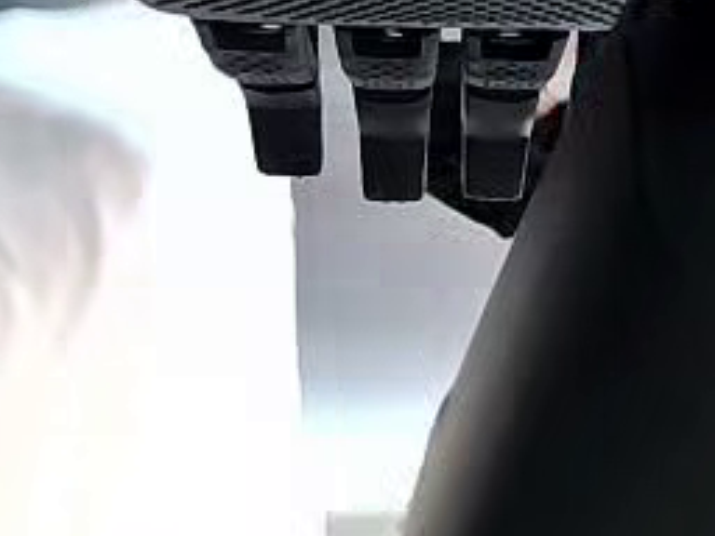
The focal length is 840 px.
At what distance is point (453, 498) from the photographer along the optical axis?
0.092m

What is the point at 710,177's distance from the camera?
68 mm

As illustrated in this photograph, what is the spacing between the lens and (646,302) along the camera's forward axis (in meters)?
0.073

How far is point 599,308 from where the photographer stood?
7.6cm

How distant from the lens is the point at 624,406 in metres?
0.077

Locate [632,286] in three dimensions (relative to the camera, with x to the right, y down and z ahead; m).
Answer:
(0.024, 0.002, 0.073)

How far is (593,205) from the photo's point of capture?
7.5cm

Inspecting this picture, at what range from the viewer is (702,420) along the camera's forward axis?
0.075 m

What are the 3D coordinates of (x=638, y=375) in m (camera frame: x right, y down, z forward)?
(0.026, 0.010, 0.076)

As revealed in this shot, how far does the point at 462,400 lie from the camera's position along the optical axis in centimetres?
9.3

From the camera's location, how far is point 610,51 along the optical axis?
7.5cm

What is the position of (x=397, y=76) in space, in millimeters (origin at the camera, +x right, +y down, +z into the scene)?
(8, -38, 167)
